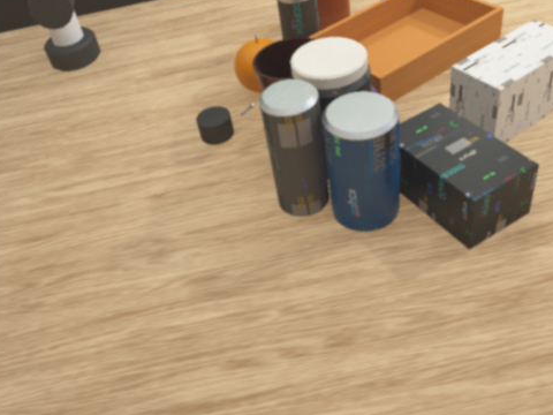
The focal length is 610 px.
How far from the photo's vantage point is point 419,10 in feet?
2.847

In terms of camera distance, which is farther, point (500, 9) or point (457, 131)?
point (500, 9)

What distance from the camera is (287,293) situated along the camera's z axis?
55.1cm

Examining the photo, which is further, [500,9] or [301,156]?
[500,9]

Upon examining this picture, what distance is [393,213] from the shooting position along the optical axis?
582 millimetres

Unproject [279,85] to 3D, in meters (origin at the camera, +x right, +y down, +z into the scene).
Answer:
(0.003, -0.110, 0.549)

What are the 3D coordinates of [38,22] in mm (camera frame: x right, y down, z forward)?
(-333, -259, 840)

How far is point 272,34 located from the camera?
0.889 m

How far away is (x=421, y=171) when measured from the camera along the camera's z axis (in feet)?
1.853

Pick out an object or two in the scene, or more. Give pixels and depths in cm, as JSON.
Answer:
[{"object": "box", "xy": [516, 78], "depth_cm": 59.9}, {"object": "can", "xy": [363, 160], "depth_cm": 52.2}, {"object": "tray", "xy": [415, 31], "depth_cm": 83.0}]

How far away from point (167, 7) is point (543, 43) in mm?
608

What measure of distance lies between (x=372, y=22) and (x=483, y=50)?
0.730 ft

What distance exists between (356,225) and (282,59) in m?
0.240

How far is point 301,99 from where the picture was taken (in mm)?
529

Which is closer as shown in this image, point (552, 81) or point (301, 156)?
point (301, 156)

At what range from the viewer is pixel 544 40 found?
63.8 cm

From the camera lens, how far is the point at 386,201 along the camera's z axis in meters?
0.562

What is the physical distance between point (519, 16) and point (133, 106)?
1.748ft
